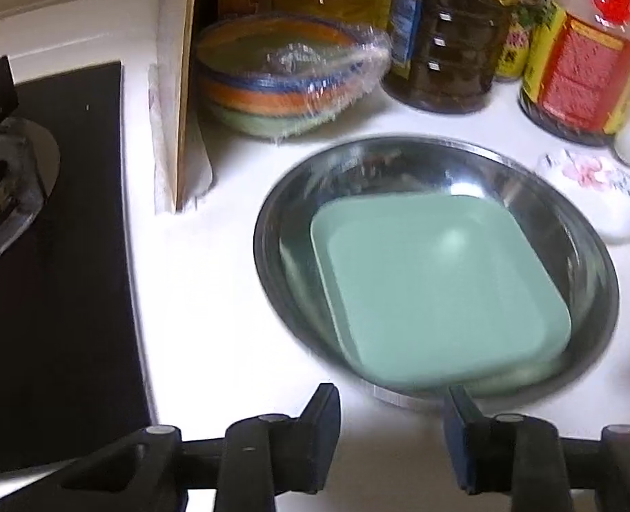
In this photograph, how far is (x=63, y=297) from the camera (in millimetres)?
283

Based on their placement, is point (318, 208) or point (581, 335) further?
point (318, 208)

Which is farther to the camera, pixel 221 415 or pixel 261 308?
pixel 261 308

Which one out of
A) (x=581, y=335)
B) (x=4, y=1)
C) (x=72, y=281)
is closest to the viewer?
(x=581, y=335)

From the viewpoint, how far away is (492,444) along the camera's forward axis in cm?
9.4

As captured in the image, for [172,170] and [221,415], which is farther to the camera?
[172,170]

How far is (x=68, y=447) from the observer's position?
8.72 inches

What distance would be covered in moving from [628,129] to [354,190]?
0.279m

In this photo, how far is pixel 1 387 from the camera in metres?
0.240

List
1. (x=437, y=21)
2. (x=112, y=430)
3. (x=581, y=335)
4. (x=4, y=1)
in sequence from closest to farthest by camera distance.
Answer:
(x=112, y=430), (x=581, y=335), (x=437, y=21), (x=4, y=1)

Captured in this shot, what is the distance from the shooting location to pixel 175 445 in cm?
9.2

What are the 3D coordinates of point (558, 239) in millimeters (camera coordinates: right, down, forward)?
(156, -12, 304)

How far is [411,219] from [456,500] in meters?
0.184

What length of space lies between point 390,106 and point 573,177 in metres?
0.175

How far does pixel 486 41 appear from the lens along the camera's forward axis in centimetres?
40.2

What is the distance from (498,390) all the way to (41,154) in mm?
368

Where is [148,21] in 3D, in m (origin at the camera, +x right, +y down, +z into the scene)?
(-0.202, -0.270, 0.532)

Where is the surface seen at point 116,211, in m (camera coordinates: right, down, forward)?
(-0.137, -0.031, 0.333)

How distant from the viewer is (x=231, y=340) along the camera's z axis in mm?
276

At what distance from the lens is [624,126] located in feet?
1.329

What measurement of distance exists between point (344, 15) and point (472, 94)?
5.86 inches

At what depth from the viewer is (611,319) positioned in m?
0.250

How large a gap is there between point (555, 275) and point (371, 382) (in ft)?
0.478
